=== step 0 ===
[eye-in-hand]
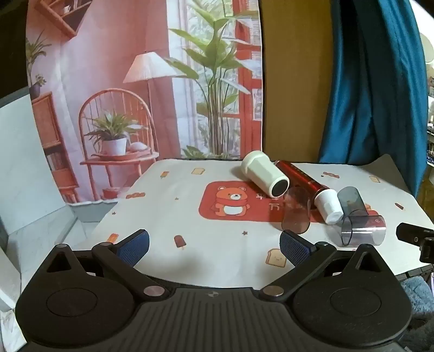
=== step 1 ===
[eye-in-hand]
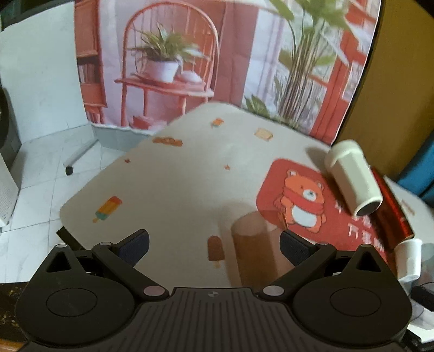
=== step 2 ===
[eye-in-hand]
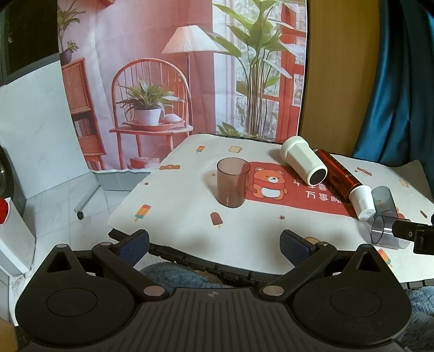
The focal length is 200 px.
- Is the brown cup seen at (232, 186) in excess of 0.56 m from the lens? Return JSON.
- {"answer": false}
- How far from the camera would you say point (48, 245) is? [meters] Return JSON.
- {"answer_m": 0.859}
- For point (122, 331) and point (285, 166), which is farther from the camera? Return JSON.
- {"answer": "point (285, 166)"}
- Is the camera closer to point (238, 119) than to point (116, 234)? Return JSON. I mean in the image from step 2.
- {"answer": false}
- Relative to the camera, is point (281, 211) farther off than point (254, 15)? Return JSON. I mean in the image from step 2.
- {"answer": false}
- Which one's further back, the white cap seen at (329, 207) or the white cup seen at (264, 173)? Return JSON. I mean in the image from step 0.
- {"answer": "white cup"}
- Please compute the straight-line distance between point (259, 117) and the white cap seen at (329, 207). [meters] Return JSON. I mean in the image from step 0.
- {"answer_m": 0.576}
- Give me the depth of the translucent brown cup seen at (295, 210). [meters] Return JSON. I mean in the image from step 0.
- {"answer_m": 0.407}
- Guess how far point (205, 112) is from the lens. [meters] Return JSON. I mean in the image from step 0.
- {"answer_m": 0.843}
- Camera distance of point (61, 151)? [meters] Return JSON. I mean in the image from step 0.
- {"answer_m": 0.866}
